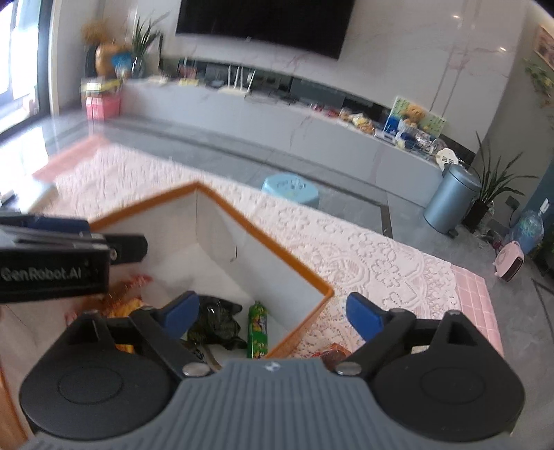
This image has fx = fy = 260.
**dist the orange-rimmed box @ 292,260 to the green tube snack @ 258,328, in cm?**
about 9.5 cm

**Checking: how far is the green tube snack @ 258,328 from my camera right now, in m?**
about 0.280 m

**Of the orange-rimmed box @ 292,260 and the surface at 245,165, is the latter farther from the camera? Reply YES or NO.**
YES

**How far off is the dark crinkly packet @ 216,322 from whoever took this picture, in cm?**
about 26.7 cm

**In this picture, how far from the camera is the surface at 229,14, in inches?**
about 48.6 in

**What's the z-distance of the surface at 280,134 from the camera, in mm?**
about 1555 mm

